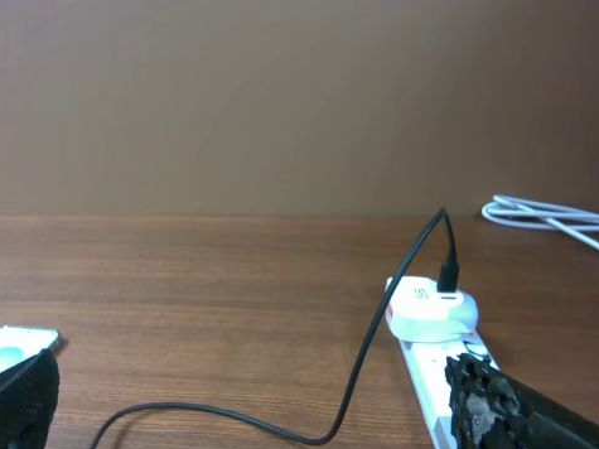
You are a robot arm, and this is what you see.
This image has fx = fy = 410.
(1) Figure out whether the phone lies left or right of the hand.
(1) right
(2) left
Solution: 2
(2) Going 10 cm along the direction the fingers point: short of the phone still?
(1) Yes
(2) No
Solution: 1
